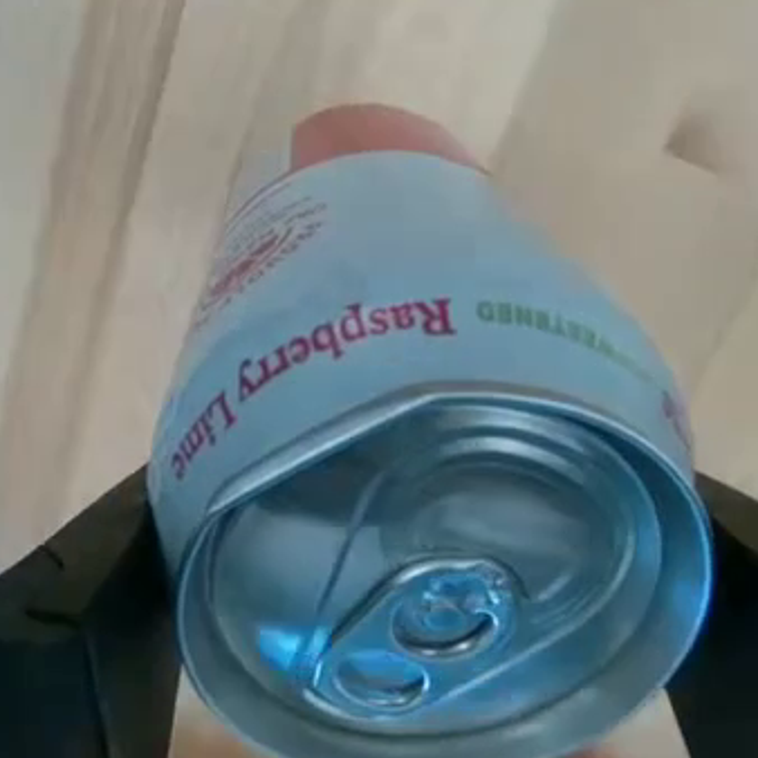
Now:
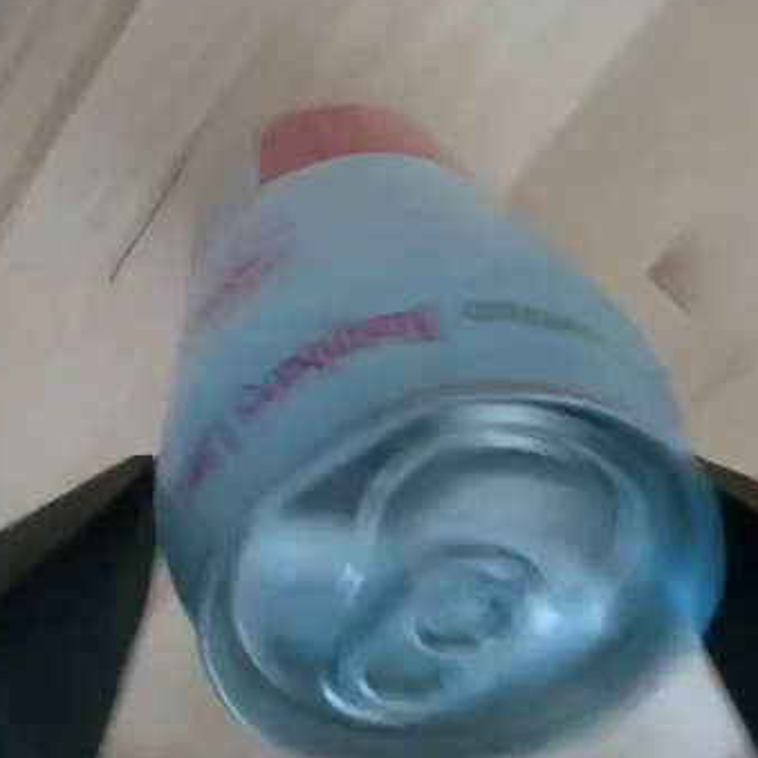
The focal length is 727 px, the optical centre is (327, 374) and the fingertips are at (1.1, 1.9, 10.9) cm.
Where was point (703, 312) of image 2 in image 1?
[732, 171]
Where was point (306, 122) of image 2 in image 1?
[330, 118]
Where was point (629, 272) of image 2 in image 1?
[643, 152]
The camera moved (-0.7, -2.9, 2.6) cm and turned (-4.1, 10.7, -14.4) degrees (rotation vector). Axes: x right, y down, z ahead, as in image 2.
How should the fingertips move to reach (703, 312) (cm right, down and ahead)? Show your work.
Match in image 1: (732, 171)
Lens distortion: small
With the camera's turn undone = (732, 171) rotated by (4.1, -10.7, 14.4) degrees = (615, 219)
Disparity in y = 219 - 312 = -93 px
Pixels from centre = 219 - 374 = -155 px
Depth = (focal length · move down - pixels from centre · move ahead) / disparity = (727 · (-2.9) - (-155) · 2.6) / (-93) = (-2108.3 - (-403)) / (-93) = -1705.3 / (-93) = 18.3 cm
Right of the camera = (x - centre x) · depth / focal length = (703 - 327) · 18.3 / 727 = 9.5 cm
Down from the camera = (y - centre y) · depth / focal length = (312 - 374) · 18.3 / 727 = -1.6 cm
From the fingertips = (right, down, depth) - fingertips = (9.5, -1.6, 18.3) - (1.1, 1.9, 10.9) = (8.4, -3.5, 7.4) cm
Between the fingers? no
